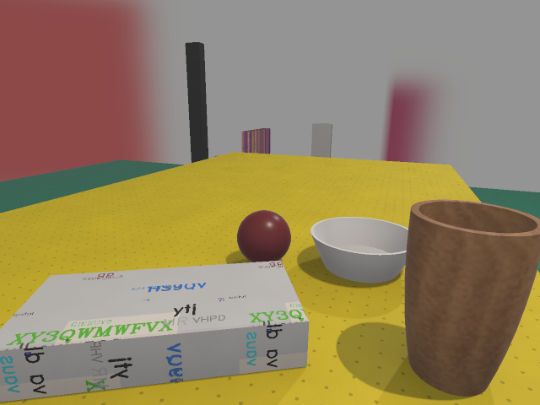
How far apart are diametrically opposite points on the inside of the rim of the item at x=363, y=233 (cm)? 8 cm
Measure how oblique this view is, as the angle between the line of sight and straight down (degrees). 74°
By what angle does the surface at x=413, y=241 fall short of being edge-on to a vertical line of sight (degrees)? 1°
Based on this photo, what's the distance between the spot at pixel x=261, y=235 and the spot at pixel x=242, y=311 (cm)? 9 cm
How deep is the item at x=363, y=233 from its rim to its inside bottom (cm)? 2 cm
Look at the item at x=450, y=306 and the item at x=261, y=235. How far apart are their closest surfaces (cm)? 10 cm
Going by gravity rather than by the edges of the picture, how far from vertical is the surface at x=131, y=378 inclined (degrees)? 0°
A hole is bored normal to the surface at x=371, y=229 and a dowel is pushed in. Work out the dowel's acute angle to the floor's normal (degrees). 67°
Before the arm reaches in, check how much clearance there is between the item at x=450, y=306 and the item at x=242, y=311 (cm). 5 cm
